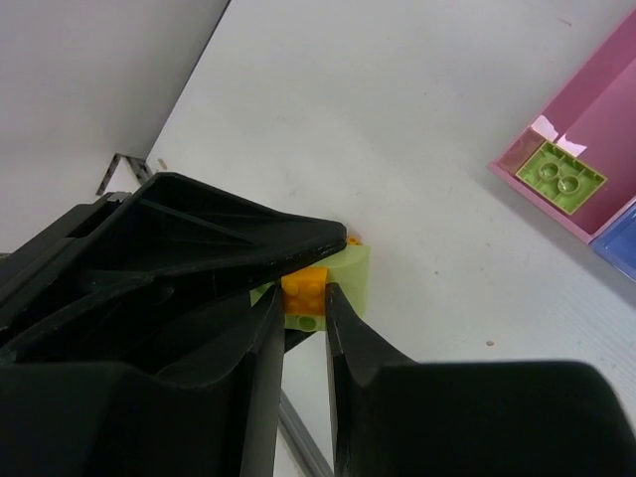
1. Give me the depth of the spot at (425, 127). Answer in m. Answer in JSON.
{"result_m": 0.354}
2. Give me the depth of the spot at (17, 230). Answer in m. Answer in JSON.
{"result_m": 0.674}
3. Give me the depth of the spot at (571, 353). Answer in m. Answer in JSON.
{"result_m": 0.277}
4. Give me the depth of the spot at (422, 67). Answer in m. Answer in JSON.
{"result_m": 0.360}
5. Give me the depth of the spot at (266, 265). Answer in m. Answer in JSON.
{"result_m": 0.137}
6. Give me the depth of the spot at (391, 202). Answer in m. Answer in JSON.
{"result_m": 0.369}
